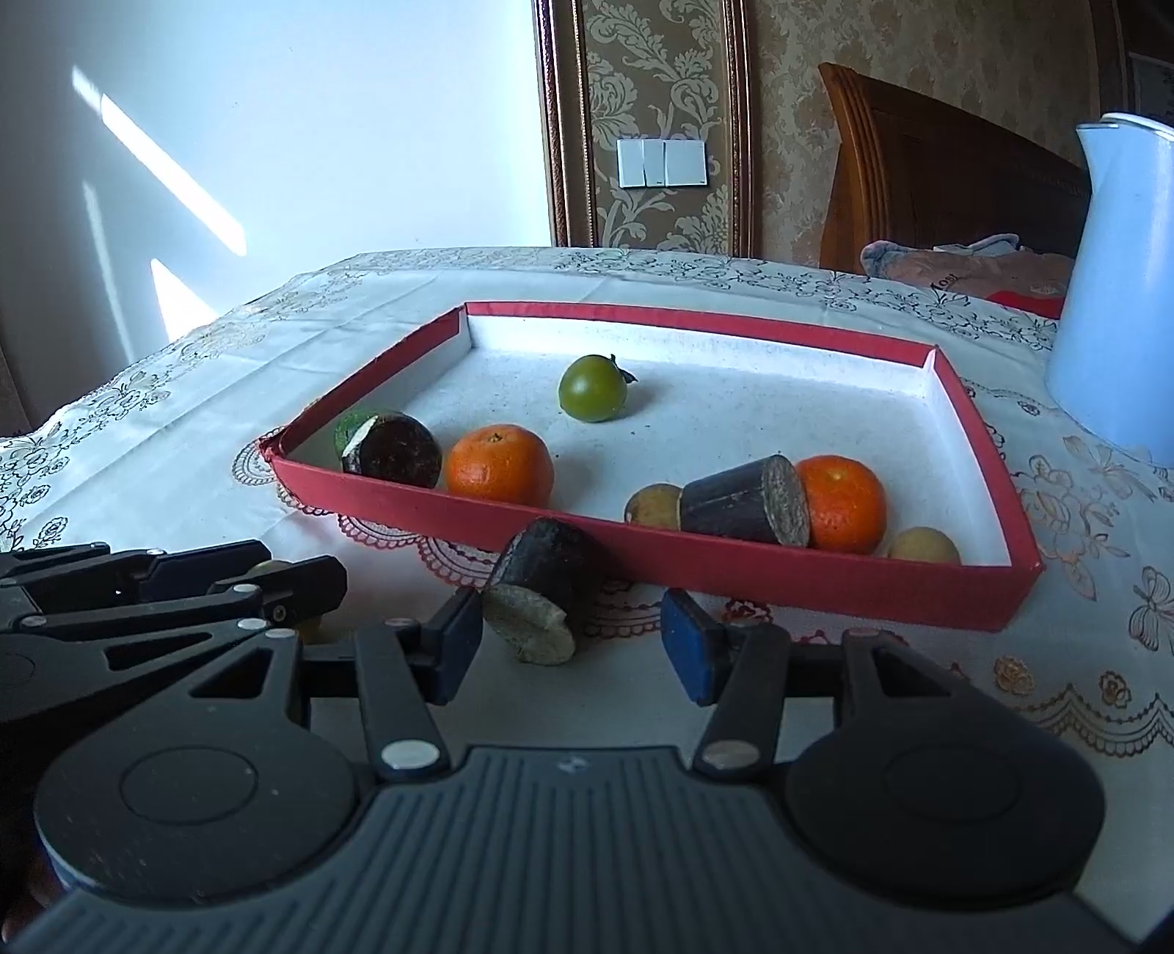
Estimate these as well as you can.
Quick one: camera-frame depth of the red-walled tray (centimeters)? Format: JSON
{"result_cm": 30.2}

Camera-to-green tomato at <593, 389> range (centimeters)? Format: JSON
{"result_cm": 27.2}

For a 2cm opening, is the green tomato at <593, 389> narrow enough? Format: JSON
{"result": false}

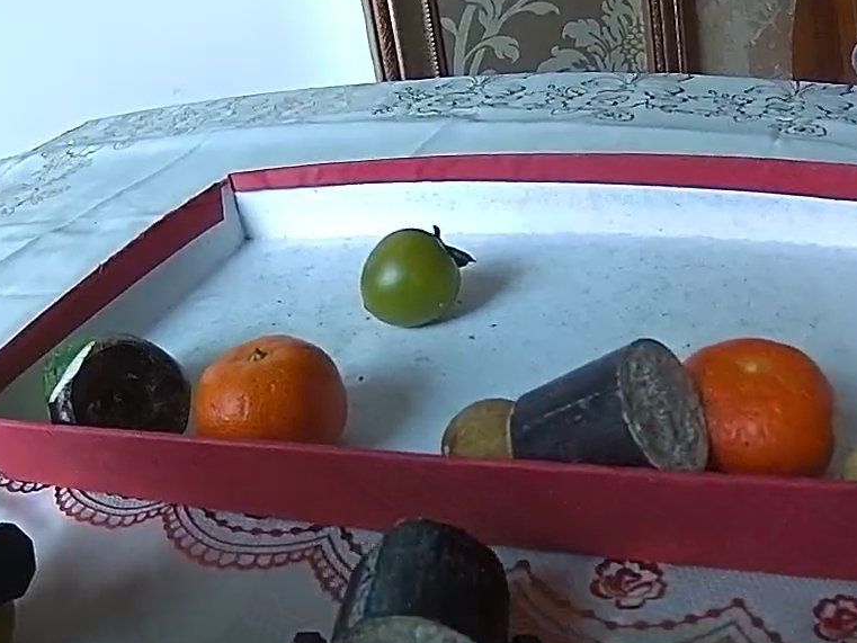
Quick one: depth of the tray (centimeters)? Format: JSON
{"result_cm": 28.5}

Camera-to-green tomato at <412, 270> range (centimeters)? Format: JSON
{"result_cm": 28.4}

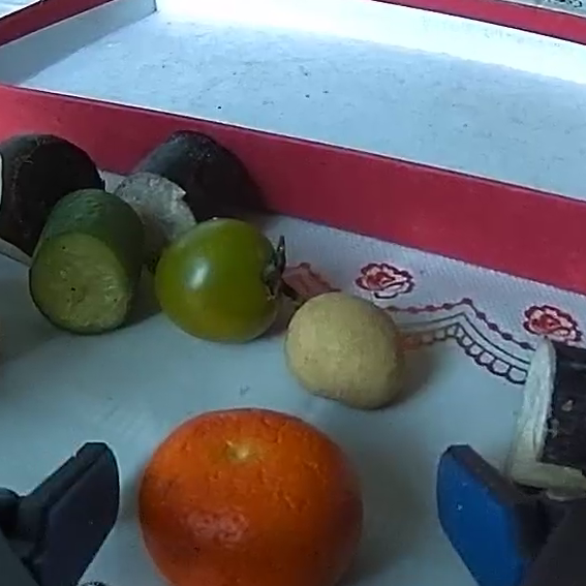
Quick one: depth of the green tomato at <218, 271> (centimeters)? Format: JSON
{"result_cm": 20.2}

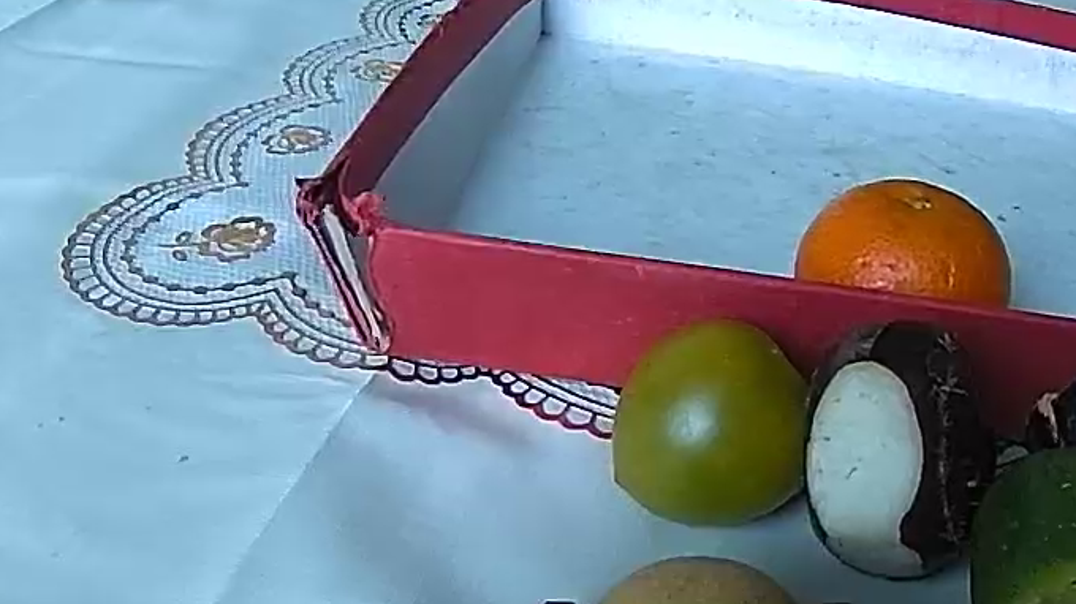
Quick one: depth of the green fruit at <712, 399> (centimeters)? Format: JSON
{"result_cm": 18.8}

